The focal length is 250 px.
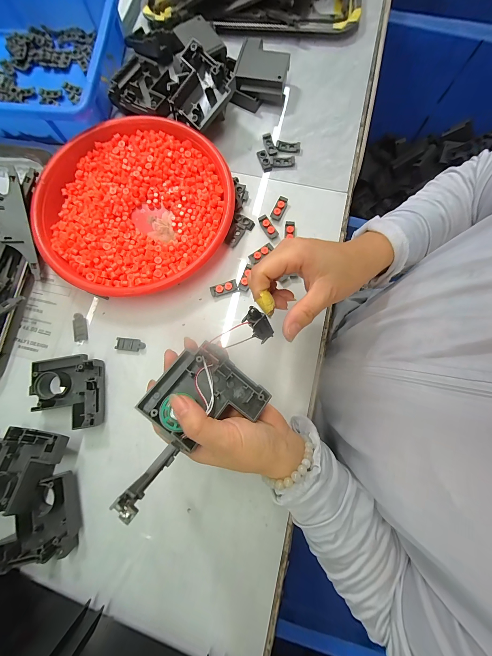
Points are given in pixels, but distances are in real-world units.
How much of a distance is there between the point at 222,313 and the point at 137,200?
19.7 cm

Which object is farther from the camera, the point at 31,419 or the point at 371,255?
the point at 31,419

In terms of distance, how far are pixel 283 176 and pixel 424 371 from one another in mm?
315

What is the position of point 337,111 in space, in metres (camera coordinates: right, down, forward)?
(0.139, -0.330, 0.383)

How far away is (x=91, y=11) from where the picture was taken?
392mm

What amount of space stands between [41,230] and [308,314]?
0.35 metres

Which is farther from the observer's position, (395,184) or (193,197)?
(395,184)

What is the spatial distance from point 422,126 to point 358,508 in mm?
920

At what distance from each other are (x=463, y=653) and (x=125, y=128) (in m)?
0.60

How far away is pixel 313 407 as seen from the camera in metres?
0.30

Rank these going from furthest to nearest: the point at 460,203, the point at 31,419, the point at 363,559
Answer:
the point at 31,419
the point at 460,203
the point at 363,559

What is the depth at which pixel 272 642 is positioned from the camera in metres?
0.26

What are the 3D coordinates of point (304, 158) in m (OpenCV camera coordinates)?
(0.085, -0.245, 0.364)

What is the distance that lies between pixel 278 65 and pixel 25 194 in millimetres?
399

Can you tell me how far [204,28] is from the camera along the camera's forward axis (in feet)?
1.23

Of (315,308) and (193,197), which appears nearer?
(315,308)

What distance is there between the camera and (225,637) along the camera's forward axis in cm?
25.3

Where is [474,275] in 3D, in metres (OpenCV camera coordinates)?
(0.153, -0.035, 0.168)

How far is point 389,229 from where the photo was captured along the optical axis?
239 millimetres

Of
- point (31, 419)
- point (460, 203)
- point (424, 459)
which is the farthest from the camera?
point (31, 419)

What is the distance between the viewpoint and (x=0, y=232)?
0.30 metres

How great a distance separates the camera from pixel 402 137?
707 mm

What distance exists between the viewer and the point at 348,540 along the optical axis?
8.72 inches
